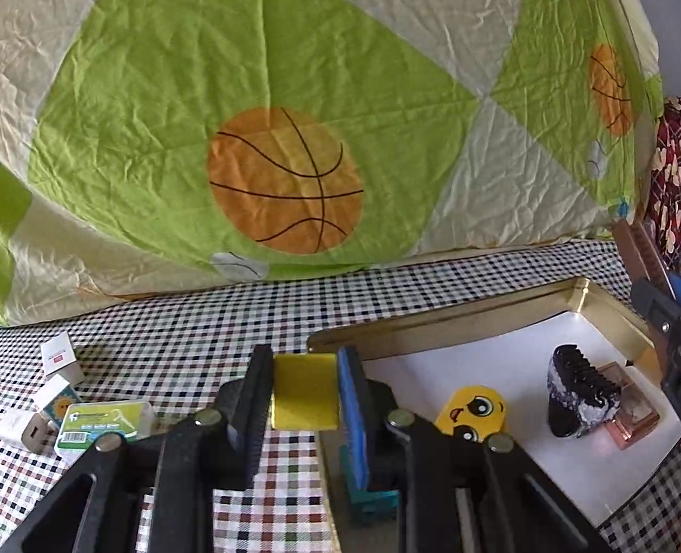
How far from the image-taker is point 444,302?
0.34 meters

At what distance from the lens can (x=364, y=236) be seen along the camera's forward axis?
36.4cm

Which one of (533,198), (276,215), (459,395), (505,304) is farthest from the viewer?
(533,198)

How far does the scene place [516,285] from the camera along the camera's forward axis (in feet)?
1.18

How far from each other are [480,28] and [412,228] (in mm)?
264

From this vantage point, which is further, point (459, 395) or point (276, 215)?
point (276, 215)

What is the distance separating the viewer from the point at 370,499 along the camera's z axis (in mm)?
131

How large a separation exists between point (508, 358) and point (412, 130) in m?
0.24

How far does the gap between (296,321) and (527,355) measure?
0.23 metres

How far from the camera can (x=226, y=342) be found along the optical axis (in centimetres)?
30.7

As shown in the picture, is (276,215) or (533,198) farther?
(533,198)

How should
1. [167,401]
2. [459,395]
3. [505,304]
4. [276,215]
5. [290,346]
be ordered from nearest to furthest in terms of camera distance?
[459,395] → [167,401] → [505,304] → [290,346] → [276,215]

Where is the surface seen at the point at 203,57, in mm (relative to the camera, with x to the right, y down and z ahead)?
(-123, -208, 242)

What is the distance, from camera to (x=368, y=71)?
0.935 ft

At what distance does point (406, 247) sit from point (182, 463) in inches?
13.96

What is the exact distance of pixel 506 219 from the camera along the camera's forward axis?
0.40 m

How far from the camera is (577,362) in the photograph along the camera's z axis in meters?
0.18

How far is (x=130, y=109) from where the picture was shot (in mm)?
245

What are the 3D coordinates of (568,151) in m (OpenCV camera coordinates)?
(0.336, -0.176, 0.373)

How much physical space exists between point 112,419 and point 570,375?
1.052 feet

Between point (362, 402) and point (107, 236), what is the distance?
1.186ft

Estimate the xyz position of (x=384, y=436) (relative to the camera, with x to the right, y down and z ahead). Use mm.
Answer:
(12, 42, 79)

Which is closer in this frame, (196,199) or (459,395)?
(459,395)
